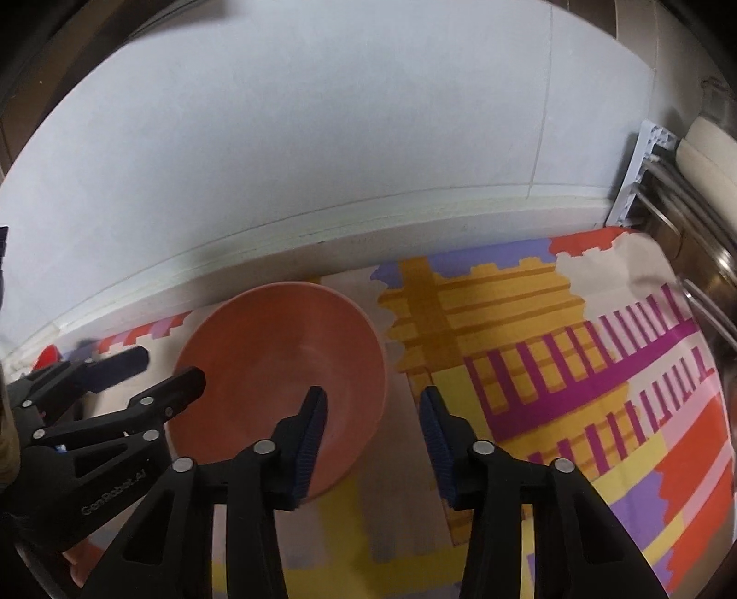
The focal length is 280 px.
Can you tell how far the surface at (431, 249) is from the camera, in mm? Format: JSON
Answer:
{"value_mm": 228}
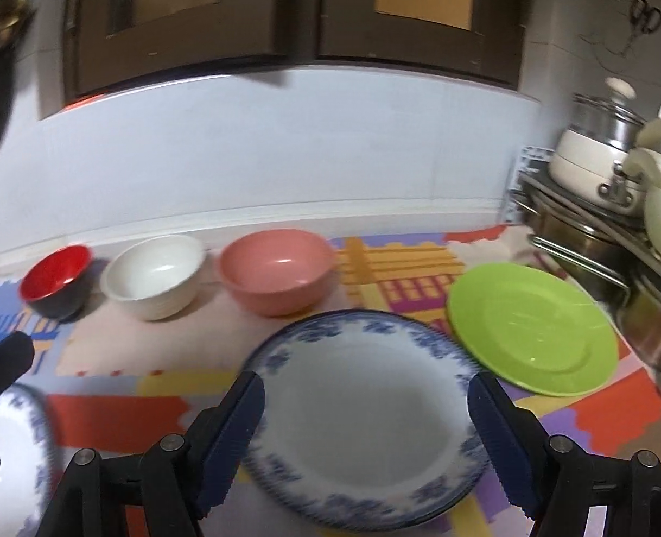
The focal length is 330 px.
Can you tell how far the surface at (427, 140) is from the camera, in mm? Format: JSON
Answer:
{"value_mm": 431}
